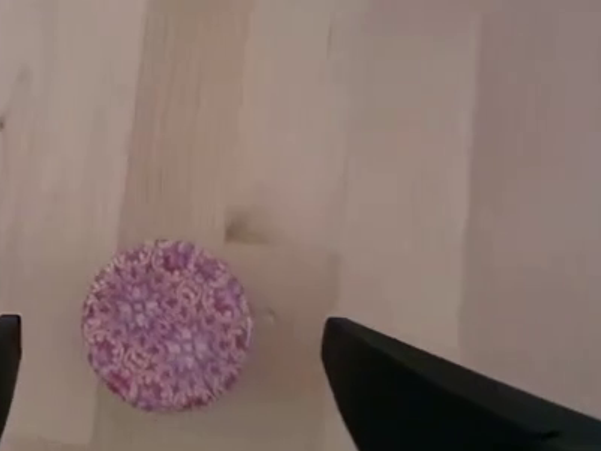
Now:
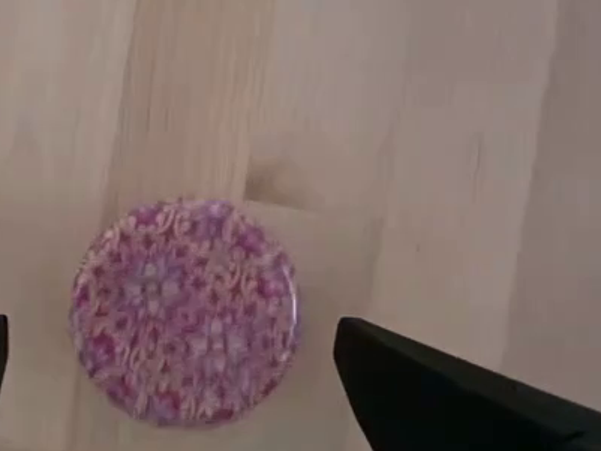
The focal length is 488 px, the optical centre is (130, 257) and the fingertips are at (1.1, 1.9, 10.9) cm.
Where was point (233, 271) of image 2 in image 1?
[196, 292]
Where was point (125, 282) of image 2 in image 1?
[119, 302]
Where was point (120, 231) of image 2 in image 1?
[114, 266]
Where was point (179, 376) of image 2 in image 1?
[159, 371]
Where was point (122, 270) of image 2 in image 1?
[116, 294]
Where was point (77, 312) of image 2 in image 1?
[86, 325]
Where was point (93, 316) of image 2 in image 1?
[98, 328]
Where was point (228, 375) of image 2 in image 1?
[196, 370]
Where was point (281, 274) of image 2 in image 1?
[232, 293]
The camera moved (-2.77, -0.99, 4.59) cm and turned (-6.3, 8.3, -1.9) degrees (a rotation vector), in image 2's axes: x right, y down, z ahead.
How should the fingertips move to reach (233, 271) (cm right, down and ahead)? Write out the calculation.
Match in image 1: (196, 292)
Lens distortion: small
Corrected for the turn = (196, 292) rotated by (6.3, -8.3, 1.9) degrees = (124, 239)
Shift in x = 124 − 233 = -109 px
Pixels from centre = 124 − 130 = -6 px
Depth = (focal length × move right − pixels from centre × move ahead) / shift = (488 × (-2.77) − (-6) × 4.59) / (-109) = (-1351.76 − (-27.54)) / (-109) = -1324.22 / (-109) = 12.1 cm
Right of the camera = (x − centre x) × depth / focal length = (233 − 130) × 12.1 / 488 = 2.6 cm
Down from the camera = (y − centre y) × depth / focal length = (271 − 257) × 12.1 / 488 = 0.3 cm
From the fingertips = (right, down, depth) − fingertips = (2.6, 0.3, 12.1) − (1.1, 1.9, 10.9) = (1.5, -1.6, 1.2) cm
Between the fingers? no
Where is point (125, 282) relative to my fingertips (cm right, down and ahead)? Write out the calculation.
Match in image 1: (119, 302)
Lens distortion: small
Corrected for the turn = (119, 302) rotated by (6.3, -8.3, 1.9) degrees = (47, 247)
Shift in x = 47 − 125 = -78 px
Pixels from centre = 47 − 130 = -83 px
Depth = (focal length × move right − pixels from centre × move ahead) / shift = (488 × (-2.77) − (-83) × 4.59) / (-78) = (-1351.76 − (-380.97)) / (-78) = -970.79 / (-78) = 12.4 cm
Right of the camera = (x − centre x) × depth / focal length = (125 − 130) × 12.4 / 488 = -0.1 cm
Down from the camera = (y − centre y) × depth / focal length = (282 − 257) × 12.4 / 488 = 0.6 cm
From the fingertips = (right, down, depth) − fingertips = (-0.1, 0.6, 12.4) − (1.1, 1.9, 10.9) = (-1.2, -1.3, 1.5) cm
Between the fingers? no
